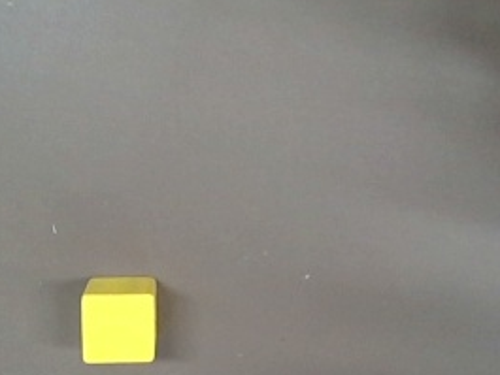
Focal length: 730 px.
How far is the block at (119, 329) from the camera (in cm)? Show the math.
True span: about 6.1 cm
Edge pixels: (119, 277), (119, 364)
Span in the image = 364 - 277 = 87 px
Depth = focal length * true span / span in the image = 730 * 6.1 / 87 = 51.2 cm
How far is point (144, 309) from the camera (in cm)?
50.2
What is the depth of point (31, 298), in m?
0.549
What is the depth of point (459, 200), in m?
0.548
